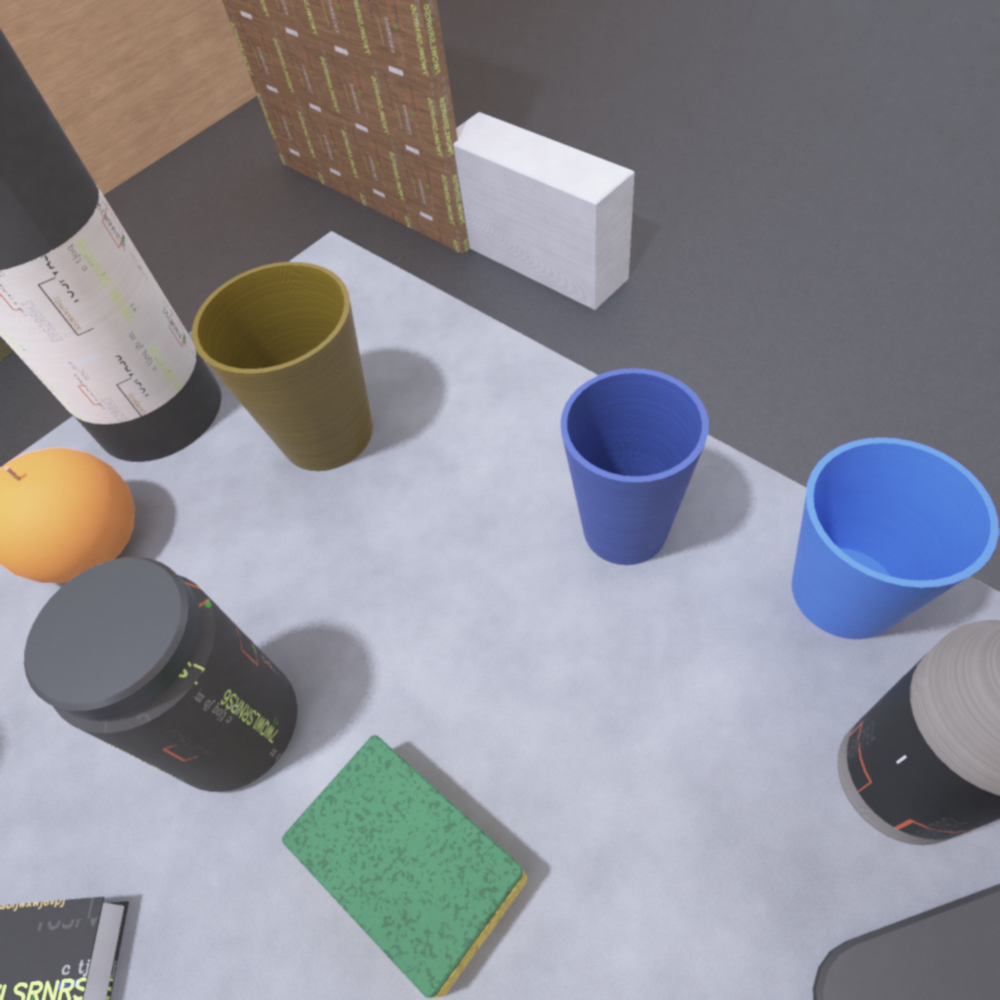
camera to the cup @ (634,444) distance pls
approximately 39.6 centimetres

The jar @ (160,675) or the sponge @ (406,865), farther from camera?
the sponge

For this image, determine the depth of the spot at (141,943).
approximately 32.8 centimetres

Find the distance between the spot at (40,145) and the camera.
approximately 34.1 centimetres

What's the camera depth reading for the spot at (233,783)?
approximately 34.9 centimetres

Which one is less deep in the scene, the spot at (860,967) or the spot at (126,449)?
the spot at (860,967)

